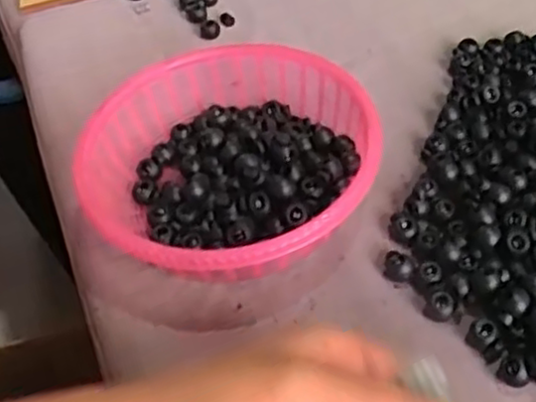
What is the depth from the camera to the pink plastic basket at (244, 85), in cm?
42.3
